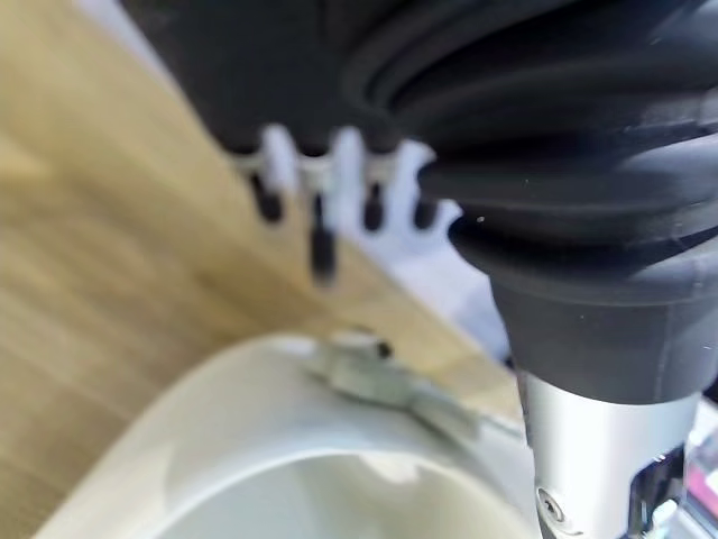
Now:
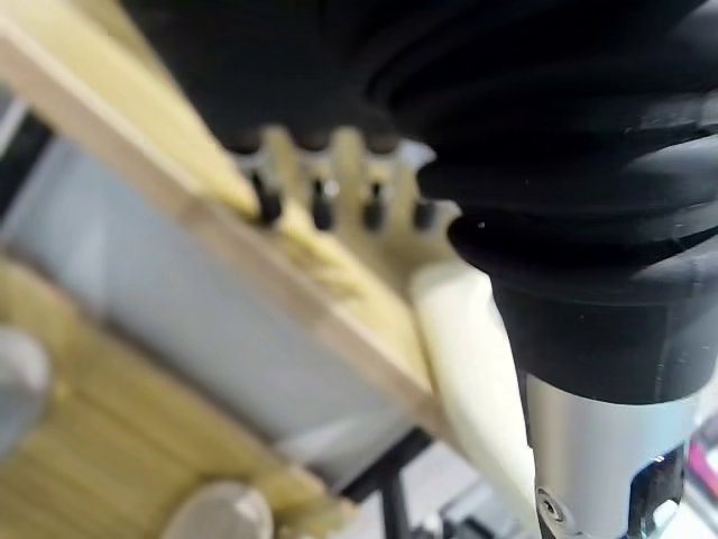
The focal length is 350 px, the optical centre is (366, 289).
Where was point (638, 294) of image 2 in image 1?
on the gripper
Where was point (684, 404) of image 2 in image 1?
on the gripper
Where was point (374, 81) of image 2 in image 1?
on the gripper
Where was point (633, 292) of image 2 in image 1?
on the gripper
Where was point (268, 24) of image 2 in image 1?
on the gripper
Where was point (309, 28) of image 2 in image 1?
on the gripper
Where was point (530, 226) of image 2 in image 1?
on the gripper
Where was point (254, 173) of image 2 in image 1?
on the gripper
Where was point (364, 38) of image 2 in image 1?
on the gripper
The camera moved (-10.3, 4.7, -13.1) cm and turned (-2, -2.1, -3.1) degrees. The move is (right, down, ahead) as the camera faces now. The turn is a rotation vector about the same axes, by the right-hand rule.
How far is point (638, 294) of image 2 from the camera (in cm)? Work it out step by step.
In image 1: it moves with the camera, so can't triangulate
Depth by eye ≈ 6.2 cm
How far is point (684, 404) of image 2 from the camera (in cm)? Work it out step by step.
In image 1: it moves with the camera, so can't triangulate
Depth by eye ≈ 8.1 cm
